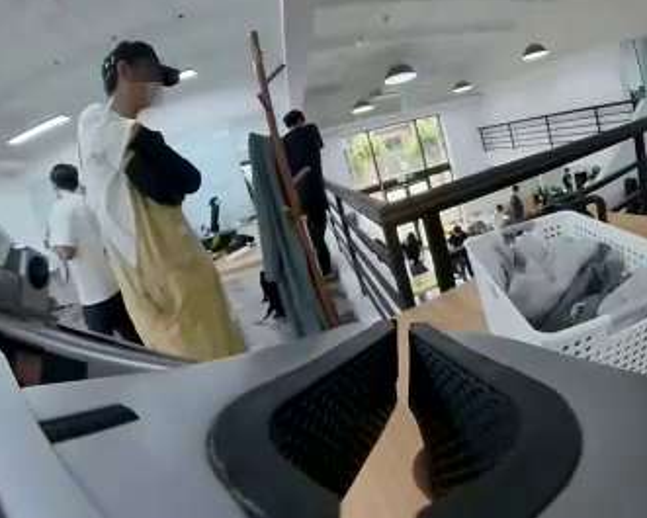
camera depth of the basket (inches) = 11.2
